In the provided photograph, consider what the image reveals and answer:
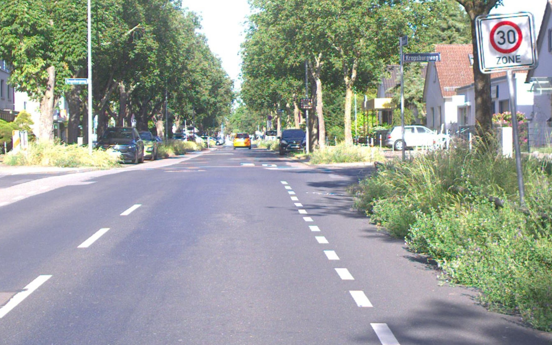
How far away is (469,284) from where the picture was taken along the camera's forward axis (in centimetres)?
1363

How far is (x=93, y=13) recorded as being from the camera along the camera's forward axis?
55.5 metres

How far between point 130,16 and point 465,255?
169ft

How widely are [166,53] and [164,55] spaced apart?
0.29 meters

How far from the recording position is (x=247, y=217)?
22.4 meters

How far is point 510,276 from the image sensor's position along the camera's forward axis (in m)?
12.1

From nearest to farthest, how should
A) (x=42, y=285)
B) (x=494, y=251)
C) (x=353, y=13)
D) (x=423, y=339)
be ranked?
(x=423, y=339), (x=42, y=285), (x=494, y=251), (x=353, y=13)

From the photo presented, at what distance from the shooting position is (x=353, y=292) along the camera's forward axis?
508 inches

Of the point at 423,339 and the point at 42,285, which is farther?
the point at 42,285

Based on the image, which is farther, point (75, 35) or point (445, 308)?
point (75, 35)

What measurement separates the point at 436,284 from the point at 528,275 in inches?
99.6

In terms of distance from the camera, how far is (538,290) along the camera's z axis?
1120cm

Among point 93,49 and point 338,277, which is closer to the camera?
point 338,277

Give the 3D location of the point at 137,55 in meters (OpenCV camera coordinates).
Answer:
(-7.05, -5.92, 72.16)

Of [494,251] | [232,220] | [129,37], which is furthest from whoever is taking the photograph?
[129,37]

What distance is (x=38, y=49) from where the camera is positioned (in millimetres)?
54536

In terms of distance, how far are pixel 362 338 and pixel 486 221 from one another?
14.6ft

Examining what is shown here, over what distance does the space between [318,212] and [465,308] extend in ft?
40.4

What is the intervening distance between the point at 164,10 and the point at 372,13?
21434mm

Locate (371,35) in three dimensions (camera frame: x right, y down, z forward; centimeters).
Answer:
(371, -525, 5480)

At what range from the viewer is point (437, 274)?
14634 millimetres

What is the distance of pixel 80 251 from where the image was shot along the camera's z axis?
1639 centimetres

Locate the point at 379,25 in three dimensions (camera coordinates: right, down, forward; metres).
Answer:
(3.77, -5.31, 51.59)
